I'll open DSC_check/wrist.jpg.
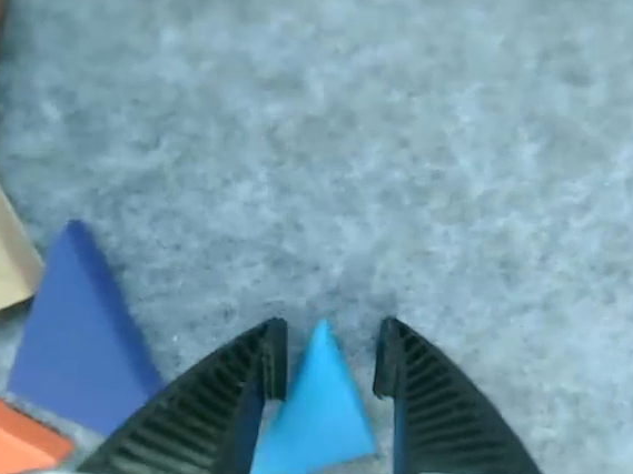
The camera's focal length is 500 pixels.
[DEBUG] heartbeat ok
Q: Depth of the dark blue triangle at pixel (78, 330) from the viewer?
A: 11.5 cm
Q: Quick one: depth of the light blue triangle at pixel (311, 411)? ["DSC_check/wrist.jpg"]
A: 11.3 cm
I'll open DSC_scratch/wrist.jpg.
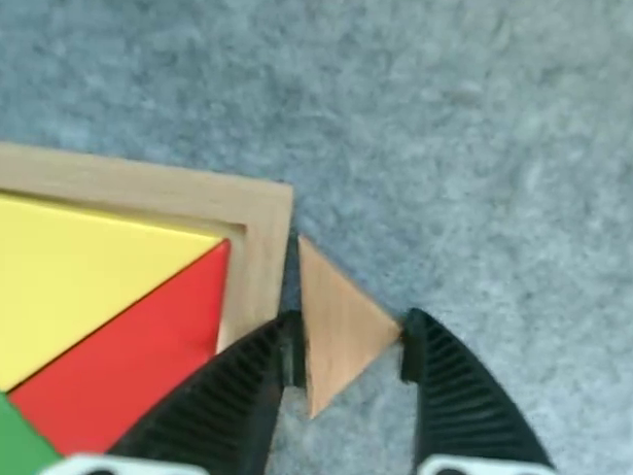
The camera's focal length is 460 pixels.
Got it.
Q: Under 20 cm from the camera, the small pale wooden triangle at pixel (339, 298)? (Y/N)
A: Y
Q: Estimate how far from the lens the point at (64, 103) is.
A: 11.3 cm
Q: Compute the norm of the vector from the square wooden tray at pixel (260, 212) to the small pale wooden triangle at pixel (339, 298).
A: 2.9 cm
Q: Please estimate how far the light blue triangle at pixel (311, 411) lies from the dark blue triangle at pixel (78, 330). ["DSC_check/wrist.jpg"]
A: 5.6 cm
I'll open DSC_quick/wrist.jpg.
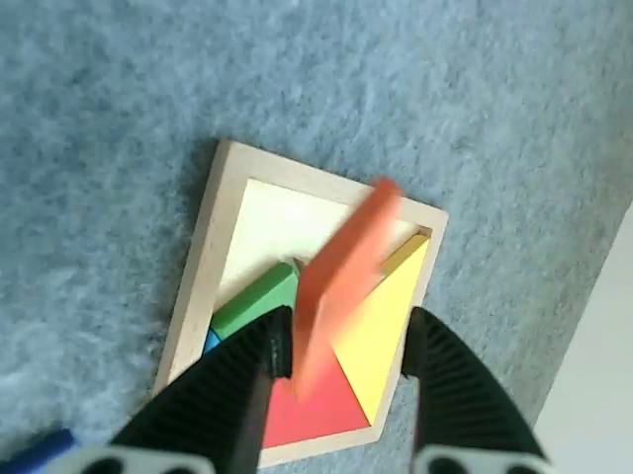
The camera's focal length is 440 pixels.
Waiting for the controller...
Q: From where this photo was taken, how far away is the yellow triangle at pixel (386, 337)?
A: 20.9 cm
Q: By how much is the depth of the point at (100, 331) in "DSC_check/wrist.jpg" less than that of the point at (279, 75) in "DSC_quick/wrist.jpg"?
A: 3.4 cm
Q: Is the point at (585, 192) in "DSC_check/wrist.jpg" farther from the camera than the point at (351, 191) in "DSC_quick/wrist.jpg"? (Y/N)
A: N
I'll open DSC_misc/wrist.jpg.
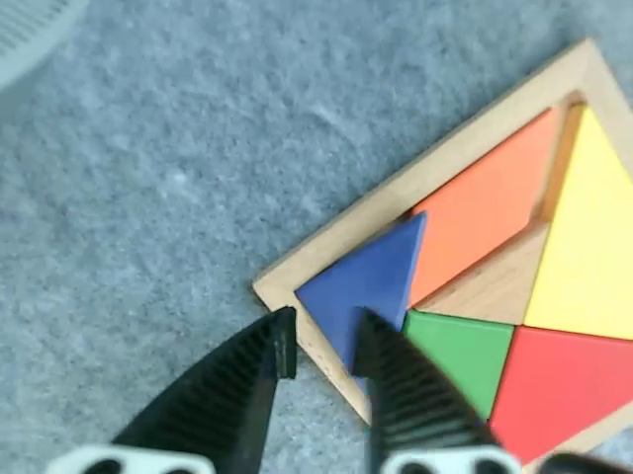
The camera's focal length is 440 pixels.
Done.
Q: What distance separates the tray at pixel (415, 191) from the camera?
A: 13.4 cm
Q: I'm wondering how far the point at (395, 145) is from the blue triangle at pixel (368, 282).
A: 4.3 cm
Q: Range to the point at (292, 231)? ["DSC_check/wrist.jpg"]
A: 11.2 cm
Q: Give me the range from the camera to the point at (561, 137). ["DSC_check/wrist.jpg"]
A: 10.2 cm
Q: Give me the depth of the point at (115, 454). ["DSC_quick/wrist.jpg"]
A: 7.2 cm
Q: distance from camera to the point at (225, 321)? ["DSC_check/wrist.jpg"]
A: 12.1 cm
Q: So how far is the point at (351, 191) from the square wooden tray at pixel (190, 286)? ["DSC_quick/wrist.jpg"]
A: 7.1 cm
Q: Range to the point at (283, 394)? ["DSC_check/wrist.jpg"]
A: 11.6 cm
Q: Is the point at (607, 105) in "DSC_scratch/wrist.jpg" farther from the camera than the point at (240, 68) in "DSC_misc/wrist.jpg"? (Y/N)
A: N
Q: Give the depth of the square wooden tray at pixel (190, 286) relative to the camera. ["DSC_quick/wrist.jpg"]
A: 14.0 cm
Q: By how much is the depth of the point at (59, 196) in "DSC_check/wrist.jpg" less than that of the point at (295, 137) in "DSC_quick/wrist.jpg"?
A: 4.5 cm
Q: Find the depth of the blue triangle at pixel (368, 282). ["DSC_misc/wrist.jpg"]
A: 13.9 cm
